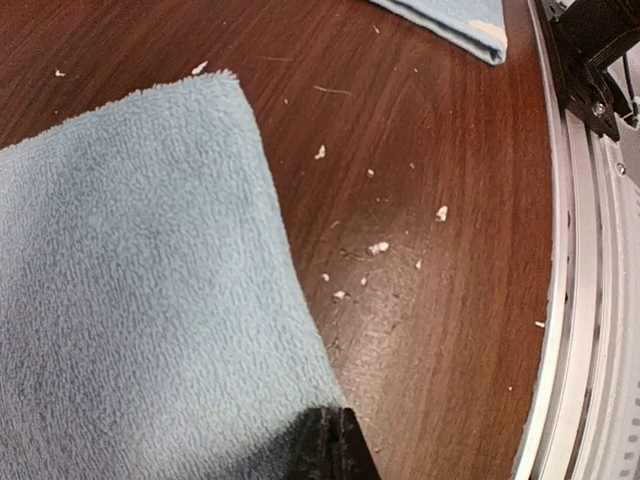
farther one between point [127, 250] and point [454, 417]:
point [454, 417]
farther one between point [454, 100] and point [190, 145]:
point [454, 100]
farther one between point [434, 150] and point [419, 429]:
point [434, 150]
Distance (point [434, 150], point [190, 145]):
9.9 cm
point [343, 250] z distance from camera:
11.4 cm
